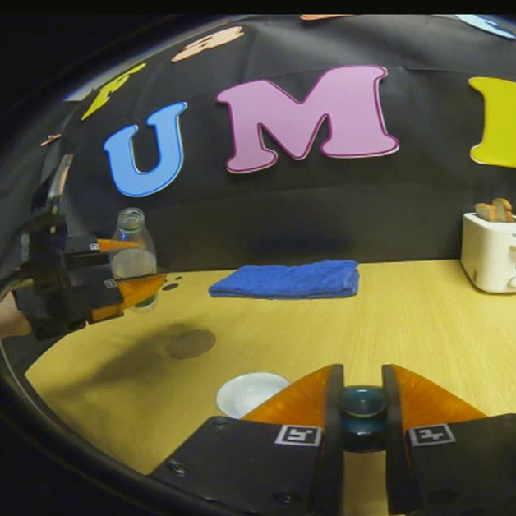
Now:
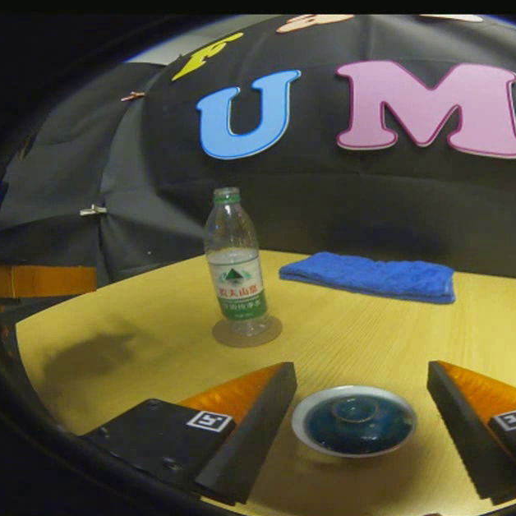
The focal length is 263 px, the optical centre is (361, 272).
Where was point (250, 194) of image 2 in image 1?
[165, 224]
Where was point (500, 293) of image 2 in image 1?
[400, 277]
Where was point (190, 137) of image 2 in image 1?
[104, 179]
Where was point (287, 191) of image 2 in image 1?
[198, 219]
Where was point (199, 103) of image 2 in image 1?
[105, 144]
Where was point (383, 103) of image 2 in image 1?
[259, 125]
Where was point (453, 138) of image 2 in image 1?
[326, 147]
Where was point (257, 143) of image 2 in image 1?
[162, 178]
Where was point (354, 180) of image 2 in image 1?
[250, 199]
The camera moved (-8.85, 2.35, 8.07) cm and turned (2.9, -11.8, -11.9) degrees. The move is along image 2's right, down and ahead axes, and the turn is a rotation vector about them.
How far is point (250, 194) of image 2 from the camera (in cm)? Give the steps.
In image 1: (165, 224)
Lens distortion: too large to triangulate
Depth ≈ 64.7 cm
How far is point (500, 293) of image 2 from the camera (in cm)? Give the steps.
In image 1: (400, 277)
Lens distortion: too large to triangulate
Depth ≈ 50.7 cm
